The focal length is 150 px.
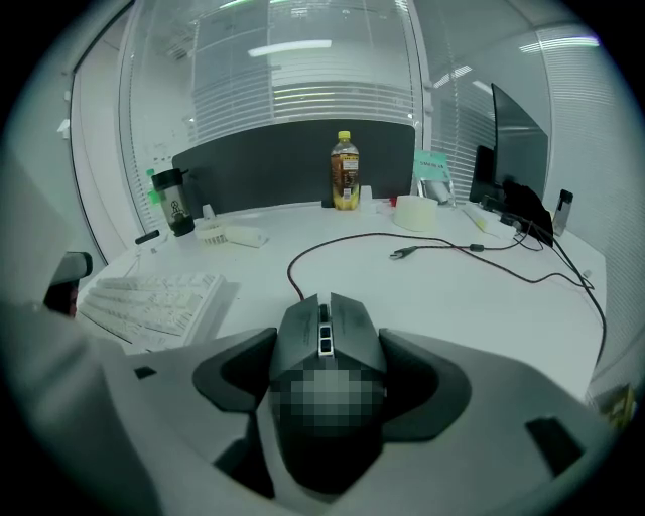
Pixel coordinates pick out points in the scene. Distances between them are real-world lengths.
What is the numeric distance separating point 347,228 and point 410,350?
0.255 m

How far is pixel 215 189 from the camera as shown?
1.355 ft

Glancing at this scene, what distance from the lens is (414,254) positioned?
0.205 meters

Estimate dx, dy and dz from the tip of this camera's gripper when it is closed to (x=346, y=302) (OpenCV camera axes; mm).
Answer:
(24, -15, 16)

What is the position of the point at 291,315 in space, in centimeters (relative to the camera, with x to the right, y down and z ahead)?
(-2.6, 4.5, 11.1)

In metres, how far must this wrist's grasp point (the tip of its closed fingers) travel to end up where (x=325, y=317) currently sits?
0.010

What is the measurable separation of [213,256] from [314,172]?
35.0 cm

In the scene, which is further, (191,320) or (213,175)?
(213,175)

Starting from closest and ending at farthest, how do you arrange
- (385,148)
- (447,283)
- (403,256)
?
(447,283) < (403,256) < (385,148)

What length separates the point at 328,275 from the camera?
178 millimetres

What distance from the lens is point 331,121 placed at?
338 millimetres

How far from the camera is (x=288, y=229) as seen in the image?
1.032 feet

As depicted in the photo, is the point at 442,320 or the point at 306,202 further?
the point at 306,202

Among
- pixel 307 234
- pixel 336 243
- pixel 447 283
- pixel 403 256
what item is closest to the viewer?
pixel 447 283

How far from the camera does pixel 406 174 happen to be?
422 millimetres

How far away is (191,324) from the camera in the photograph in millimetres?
90

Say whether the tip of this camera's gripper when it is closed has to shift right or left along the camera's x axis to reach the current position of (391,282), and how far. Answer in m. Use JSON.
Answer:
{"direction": "right", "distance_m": 0.081}

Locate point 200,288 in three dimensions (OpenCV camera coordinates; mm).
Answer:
(-115, 29, 116)

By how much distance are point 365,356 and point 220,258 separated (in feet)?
0.839

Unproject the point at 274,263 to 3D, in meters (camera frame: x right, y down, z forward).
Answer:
(-0.070, 0.009, 0.205)

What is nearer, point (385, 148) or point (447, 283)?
point (447, 283)

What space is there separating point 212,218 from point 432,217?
63.7cm

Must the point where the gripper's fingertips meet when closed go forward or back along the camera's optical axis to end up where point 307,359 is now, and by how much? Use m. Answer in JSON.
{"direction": "back", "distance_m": 0.028}

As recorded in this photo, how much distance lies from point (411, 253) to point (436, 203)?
0.492 ft

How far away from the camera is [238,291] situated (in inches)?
6.30

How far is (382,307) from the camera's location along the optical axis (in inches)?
5.23

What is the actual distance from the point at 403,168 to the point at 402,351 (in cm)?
51.7
